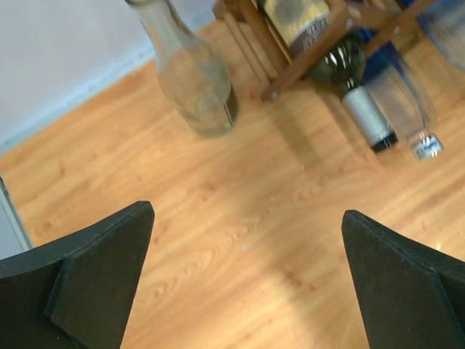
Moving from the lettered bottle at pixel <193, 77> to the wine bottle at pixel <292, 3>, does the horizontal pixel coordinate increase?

yes

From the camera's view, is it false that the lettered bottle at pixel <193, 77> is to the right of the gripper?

yes

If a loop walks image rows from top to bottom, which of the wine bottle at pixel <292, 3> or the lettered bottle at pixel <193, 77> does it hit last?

the lettered bottle

